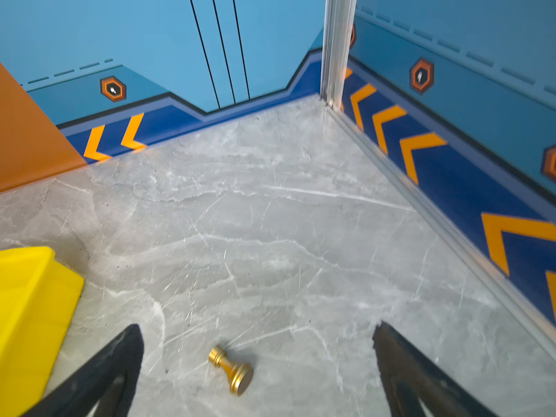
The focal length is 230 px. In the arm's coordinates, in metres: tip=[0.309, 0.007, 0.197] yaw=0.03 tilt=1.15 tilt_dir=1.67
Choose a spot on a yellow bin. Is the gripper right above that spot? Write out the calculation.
Yellow bin: at (5, 297)
Going straight down, the gripper lands at: (284, 377)
Gap right in the picture ≈ -0.388 m
Gap up in the picture ≈ 0.095 m
Picture right, in the arm's axes = (cos(yaw), sin(yaw)) = (cos(0.03), sin(0.03)) = (1.000, 0.030)
Picture up, in the arm's axes = (-sin(yaw), cos(yaw)) = (-0.030, 1.000)
Move = gap right * picture right + gap up * picture up = -0.388 * (1.000, 0.030) + 0.095 * (-0.030, 1.000) = (-0.391, 0.083) m
Goal = tip + move = (0.309, 0.007) + (-0.391, 0.083) = (-0.082, 0.090) m
Distance to move = sqrt((-0.391)^2 + 0.083^2) = 0.400 m
Lined up (within 0.02 m)? 0.400 >= 0.02, so no
